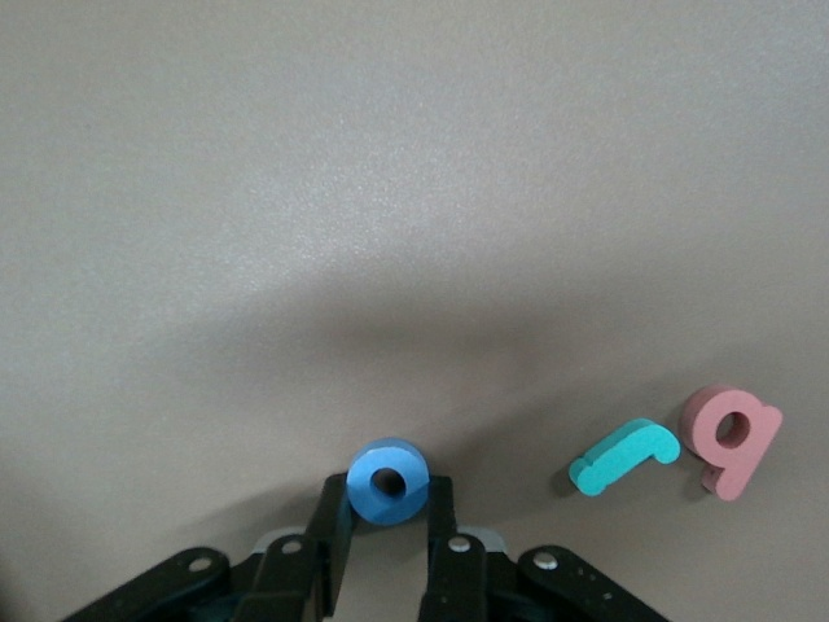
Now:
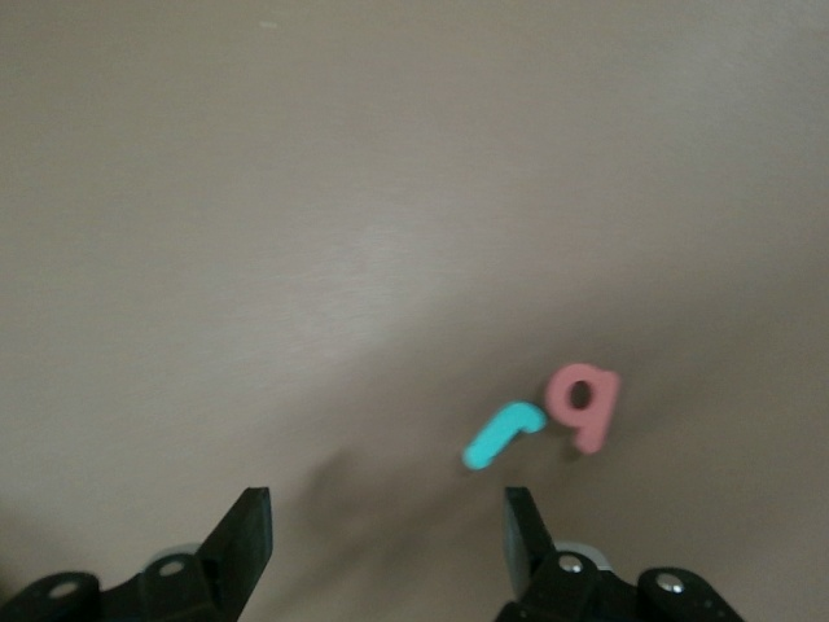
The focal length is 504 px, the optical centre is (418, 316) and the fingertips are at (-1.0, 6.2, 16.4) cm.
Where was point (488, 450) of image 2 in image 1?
[606, 474]
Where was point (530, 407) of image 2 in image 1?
[666, 432]
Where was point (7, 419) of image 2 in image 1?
out of view
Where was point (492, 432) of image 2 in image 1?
[617, 453]
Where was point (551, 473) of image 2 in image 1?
[664, 512]
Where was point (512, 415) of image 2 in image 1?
[645, 438]
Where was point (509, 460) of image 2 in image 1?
[625, 490]
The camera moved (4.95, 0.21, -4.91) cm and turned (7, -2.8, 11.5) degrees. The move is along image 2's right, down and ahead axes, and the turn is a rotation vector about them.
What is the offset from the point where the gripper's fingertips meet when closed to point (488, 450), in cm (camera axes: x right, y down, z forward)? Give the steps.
In image 1: (606, 474)
Lens distortion: small
With the camera's turn undone = (606, 474) rotated by (-7, 2.8, -11.5) degrees = (680, 502)
Parallax in x = 680 - 488 = 192 px
Pixels from centre = 680 - 418 = 262 px
Depth = (focal length * move right - pixels from centre * move ahead) / parallax = (504 * 4.95 - 262 * (-4.91)) / 192 = (2494.8 - (-1286.42)) / 192 = 3781.22 / 192 = 19.7 cm
Right of the camera = (x - centre x) * depth / focal length = (488 - 418) * 19.7 / 504 = 2.7 cm
Down from the camera = (y - centre y) * depth / focal length = (450 - 316) * 19.7 / 504 = 5.2 cm
Offset = (right, down, depth) - fingertips = (2.7, 5.2, 19.7) - (-1.0, 6.2, 16.4) = (3.7, -1.0, 3.3) cm
Between the fingers? no
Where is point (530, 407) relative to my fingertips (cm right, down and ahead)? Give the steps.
In image 1: (666, 432)
Lens distortion: small
With the camera's turn undone = (666, 432) rotated by (-7, 2.8, -11.5) degrees = (731, 444)
Parallax in x = 731 - 530 = 201 px
Pixels from centre = 731 - 418 = 313 px
Depth = (focal length * move right - pixels from centre * move ahead) / parallax = (504 * 4.95 - 313 * (-4.91)) / 201 = (2494.8 - (-1536.83)) / 201 = 4031.63 / 201 = 20.1 cm
Right of the camera = (x - centre x) * depth / focal length = (530 - 418) * 20.1 / 504 = 4.5 cm
Down from the camera = (y - centre y) * depth / focal length = (407 - 316) * 20.1 / 504 = 3.6 cm
Offset = (right, down, depth) - fingertips = (4.5, 3.6, 20.1) - (-1.0, 6.2, 16.4) = (5.5, -2.6, 3.7) cm
Between the fingers? no
